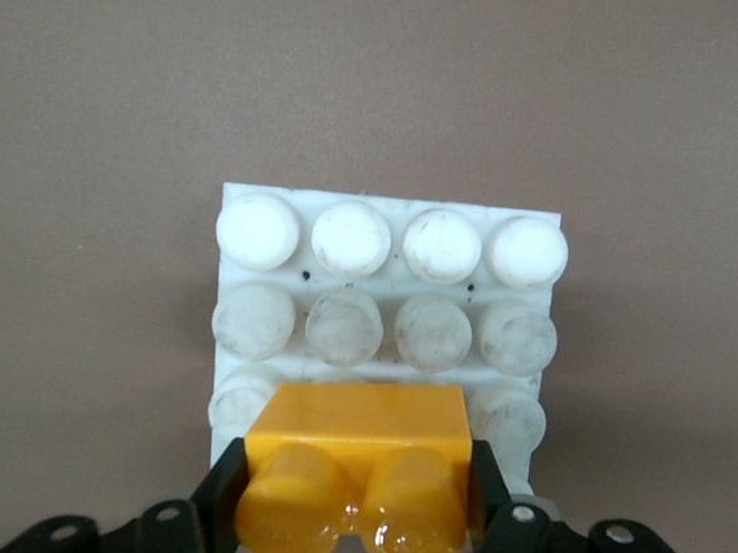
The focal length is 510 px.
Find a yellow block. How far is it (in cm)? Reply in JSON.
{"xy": [364, 460], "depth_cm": 13.7}
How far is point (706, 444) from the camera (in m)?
0.220
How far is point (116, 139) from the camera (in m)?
0.184
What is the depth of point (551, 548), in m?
0.103
